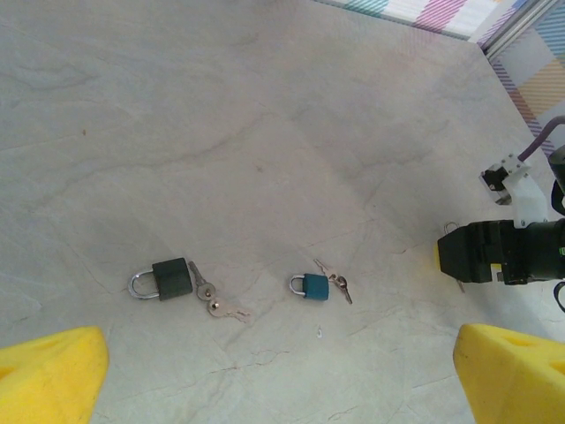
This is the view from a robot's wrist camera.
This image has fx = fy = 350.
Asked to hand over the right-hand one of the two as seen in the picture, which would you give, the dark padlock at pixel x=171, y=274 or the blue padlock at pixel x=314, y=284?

the blue padlock

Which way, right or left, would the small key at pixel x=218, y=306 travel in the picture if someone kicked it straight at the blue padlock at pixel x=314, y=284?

right

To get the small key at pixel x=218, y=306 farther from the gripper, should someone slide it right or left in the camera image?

left

